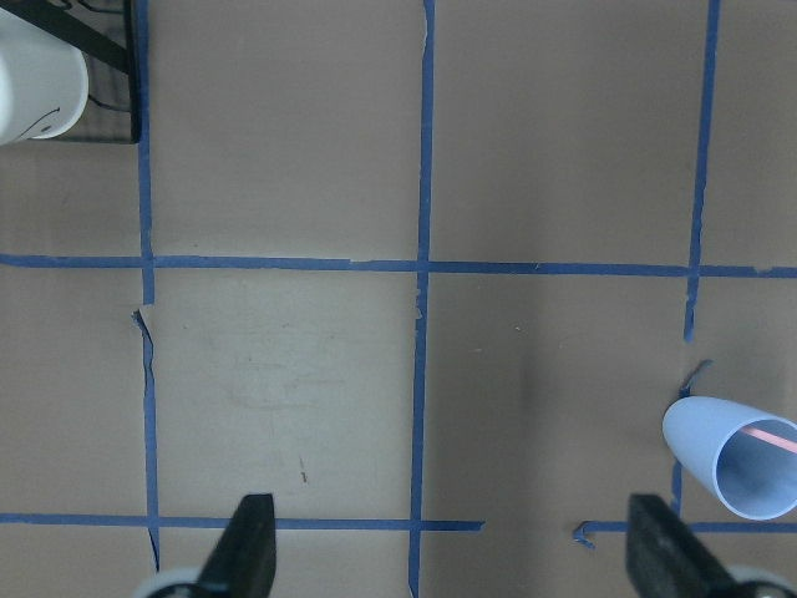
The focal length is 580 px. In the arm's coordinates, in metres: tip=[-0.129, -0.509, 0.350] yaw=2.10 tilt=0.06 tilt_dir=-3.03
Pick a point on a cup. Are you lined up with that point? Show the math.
Cup: pixel (749, 472)
Spot straight below the gripper: (409, 342)
Gap right in the picture ≈ 0.279 m
Gap up in the picture ≈ -0.110 m
Picture right, in the arm's axes = (cos(yaw), sin(yaw)) = (cos(2.10), sin(2.10)) = (-0.505, 0.863)
Picture up, in the arm's axes = (-sin(yaw), cos(yaw)) = (-0.863, -0.505)
Move = gap right × picture right + gap up × picture up = 0.279 × (-0.505, 0.863) + (-0.110) × (-0.863, -0.505) = (-0.046, 0.296) m
Goal = tip + move = (-0.129, -0.509) + (-0.046, 0.296) = (-0.175, -0.213) m
Length of the move = √((-0.046)² + 0.296²) = 0.300 m
Lined up (within 0.02 m)? 0.300 ≥ 0.02, so no
